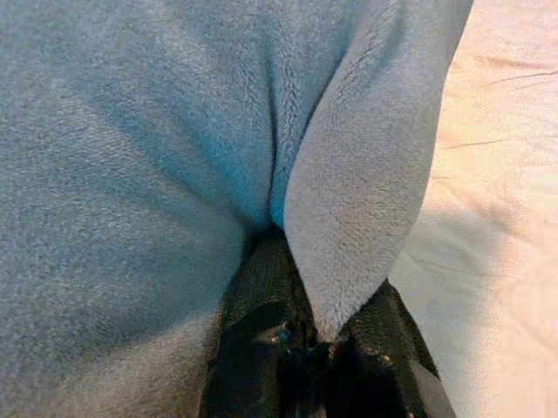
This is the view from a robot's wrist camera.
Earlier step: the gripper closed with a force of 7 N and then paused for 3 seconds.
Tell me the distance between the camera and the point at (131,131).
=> 2.5 in
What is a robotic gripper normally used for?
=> Grasping and holding objects.
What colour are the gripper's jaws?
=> The gripper's jaws are black.
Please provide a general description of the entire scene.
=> A soft, plush fabric item fills most of the view, and a fold of it is pinched between the dark jaws of a gripper at the bottom. A pale, lightly wrinkled surface is visible along the right side.
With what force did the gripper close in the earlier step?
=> The gripper closed with a force of 7 N.
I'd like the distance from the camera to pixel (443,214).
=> 12.8 in
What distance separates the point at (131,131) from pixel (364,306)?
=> 2.1 in
